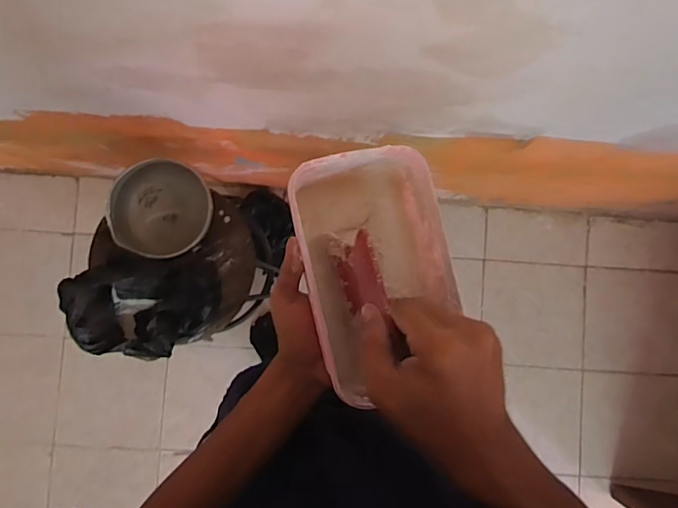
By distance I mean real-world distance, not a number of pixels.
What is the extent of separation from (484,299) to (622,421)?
560 mm

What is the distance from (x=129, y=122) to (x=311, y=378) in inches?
26.93

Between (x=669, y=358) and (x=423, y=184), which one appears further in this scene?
(x=669, y=358)

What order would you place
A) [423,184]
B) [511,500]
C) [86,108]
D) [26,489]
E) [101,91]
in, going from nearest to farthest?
[511,500]
[423,184]
[101,91]
[86,108]
[26,489]

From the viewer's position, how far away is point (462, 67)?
539 millimetres

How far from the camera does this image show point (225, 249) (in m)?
0.983

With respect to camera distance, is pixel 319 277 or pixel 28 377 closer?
pixel 319 277

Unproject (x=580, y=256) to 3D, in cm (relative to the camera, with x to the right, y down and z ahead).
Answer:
(73.0, 0.9, 145.9)

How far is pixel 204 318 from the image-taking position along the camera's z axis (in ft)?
3.003

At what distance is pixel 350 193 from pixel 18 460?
1475mm

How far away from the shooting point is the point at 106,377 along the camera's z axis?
1.395 metres

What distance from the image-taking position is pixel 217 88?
0.654 m

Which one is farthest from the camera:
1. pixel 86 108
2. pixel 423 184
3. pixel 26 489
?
pixel 26 489

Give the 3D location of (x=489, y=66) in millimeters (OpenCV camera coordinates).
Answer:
(165, -206, 530)

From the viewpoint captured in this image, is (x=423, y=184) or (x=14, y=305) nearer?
(x=423, y=184)

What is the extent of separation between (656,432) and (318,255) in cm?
149.3

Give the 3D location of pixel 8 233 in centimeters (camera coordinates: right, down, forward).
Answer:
(-99.4, -6.2, 144.8)

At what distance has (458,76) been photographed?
1.852 feet

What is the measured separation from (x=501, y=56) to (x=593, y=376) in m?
1.239

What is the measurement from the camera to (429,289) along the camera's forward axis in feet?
1.312

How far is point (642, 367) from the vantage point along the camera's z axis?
1.446m

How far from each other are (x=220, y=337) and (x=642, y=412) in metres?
1.269

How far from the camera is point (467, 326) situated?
274mm
